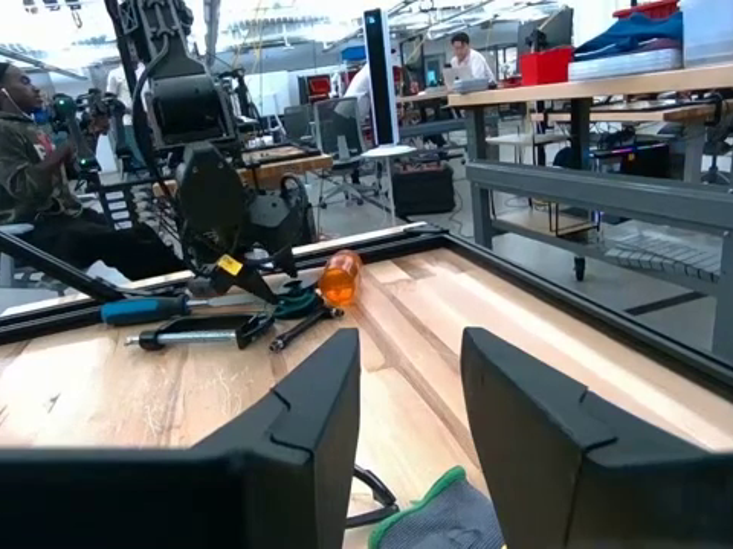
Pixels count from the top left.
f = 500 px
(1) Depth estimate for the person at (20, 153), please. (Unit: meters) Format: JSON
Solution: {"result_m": 2.36}
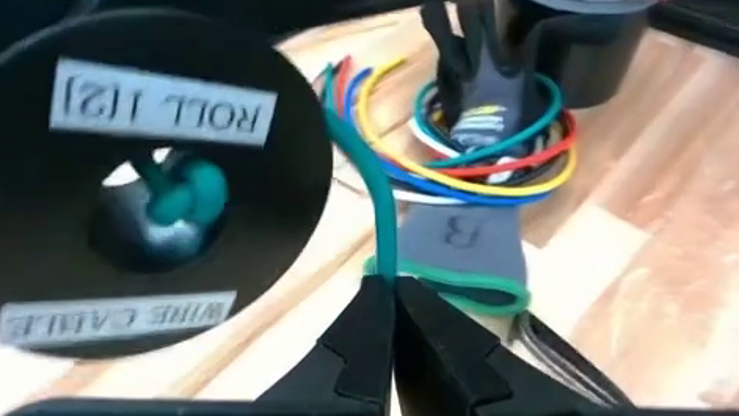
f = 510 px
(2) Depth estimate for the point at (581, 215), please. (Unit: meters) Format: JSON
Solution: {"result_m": 0.31}
